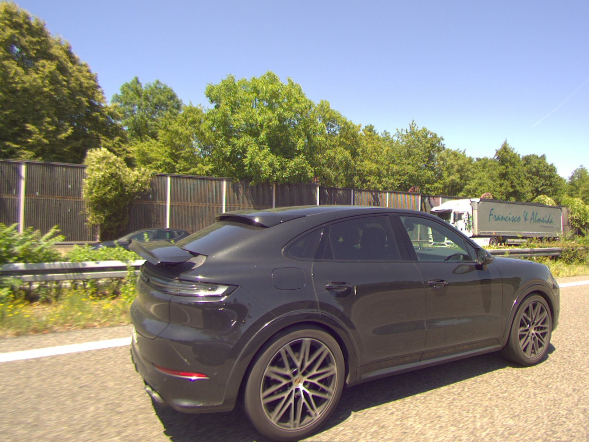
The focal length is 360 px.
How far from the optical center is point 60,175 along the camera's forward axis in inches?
923

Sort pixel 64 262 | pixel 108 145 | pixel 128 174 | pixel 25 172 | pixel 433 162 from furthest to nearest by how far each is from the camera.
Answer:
pixel 433 162
pixel 108 145
pixel 128 174
pixel 25 172
pixel 64 262

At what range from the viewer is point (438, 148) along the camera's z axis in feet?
140

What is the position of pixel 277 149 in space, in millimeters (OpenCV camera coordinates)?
(-1347, -5422, 29042)

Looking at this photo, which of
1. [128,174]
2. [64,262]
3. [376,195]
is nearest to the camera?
[64,262]

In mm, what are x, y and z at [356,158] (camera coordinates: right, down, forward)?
(6118, -5899, 35175)

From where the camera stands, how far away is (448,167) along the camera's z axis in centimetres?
4485

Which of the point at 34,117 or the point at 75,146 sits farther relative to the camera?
the point at 75,146

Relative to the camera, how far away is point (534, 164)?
50882 millimetres

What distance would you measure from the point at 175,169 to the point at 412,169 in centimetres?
2340

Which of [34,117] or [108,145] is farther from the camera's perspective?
[108,145]

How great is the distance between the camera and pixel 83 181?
2345cm

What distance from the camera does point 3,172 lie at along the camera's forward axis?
22410 millimetres

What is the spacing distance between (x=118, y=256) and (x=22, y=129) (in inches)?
1120

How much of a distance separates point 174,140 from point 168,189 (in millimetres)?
4776

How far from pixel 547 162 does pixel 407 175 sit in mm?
29182

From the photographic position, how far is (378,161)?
120ft

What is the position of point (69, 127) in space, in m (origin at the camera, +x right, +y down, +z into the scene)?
(-14.05, -5.58, 23.81)

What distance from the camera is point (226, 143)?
92.3 feet

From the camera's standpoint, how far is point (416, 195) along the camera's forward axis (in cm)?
3680

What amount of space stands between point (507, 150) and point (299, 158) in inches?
1354

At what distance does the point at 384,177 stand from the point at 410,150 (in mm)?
5347

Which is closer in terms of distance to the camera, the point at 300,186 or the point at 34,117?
the point at 34,117
